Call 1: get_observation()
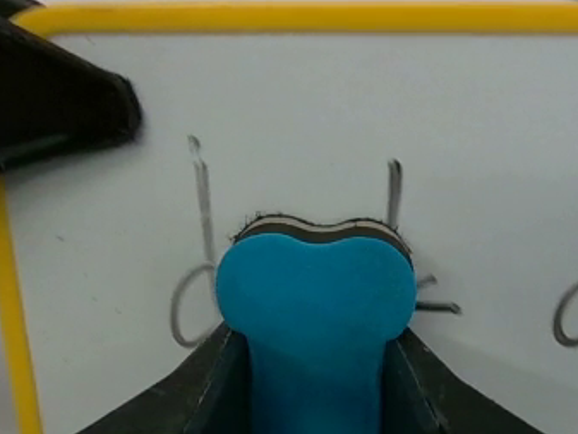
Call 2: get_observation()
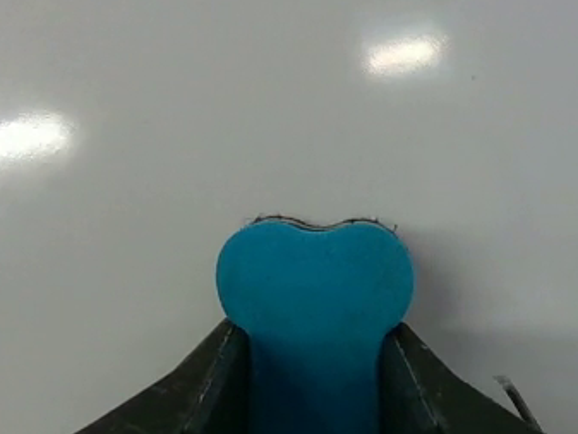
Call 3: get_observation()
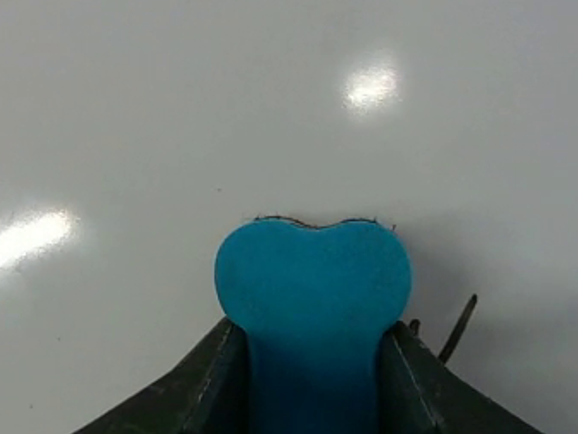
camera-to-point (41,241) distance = 6.7 in
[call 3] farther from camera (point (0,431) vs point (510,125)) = point (0,431)
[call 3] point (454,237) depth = 5.9 in
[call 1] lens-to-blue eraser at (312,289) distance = 5.0 in
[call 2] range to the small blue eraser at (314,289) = 5.0 in
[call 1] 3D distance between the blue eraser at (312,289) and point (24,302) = 2.9 in
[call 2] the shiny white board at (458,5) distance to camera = 6.3 in
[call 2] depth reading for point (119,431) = 3.4 in
